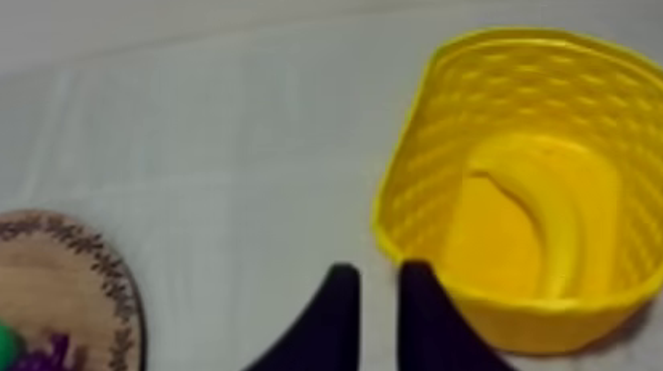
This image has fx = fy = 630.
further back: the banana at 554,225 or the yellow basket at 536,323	the banana
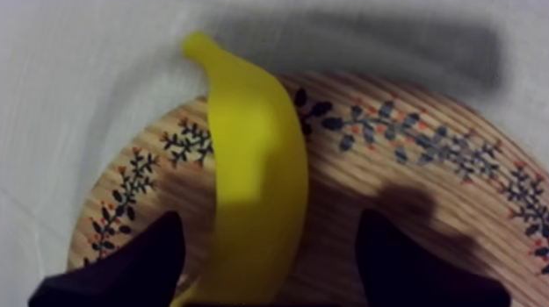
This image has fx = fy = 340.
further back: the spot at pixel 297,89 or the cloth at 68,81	the cloth at 68,81
